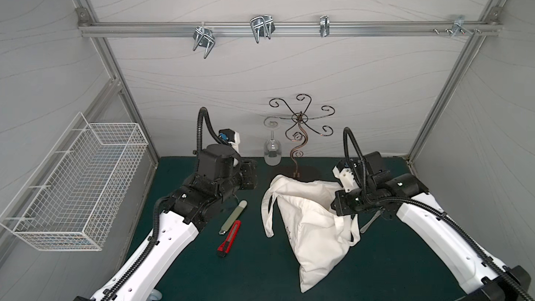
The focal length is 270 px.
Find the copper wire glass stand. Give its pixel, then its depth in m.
(299, 129), 0.956 m
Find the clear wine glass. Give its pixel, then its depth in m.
(271, 150), 0.967 m
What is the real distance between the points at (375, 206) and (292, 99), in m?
0.547
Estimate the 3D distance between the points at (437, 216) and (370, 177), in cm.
15.4
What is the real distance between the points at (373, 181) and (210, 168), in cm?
35.2
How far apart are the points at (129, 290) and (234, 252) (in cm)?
58.4
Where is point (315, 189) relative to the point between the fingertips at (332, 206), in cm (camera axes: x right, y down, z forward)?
-3.8, -4.6, 7.1
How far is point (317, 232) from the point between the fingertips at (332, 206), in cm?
10.4
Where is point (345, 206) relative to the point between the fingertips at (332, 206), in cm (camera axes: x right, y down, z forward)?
1.3, -0.7, -10.4
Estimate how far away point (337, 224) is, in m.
0.725
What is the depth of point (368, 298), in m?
0.846
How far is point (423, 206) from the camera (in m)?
0.496
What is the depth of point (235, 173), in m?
0.547
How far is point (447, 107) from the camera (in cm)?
103.7
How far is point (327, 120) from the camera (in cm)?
92.4
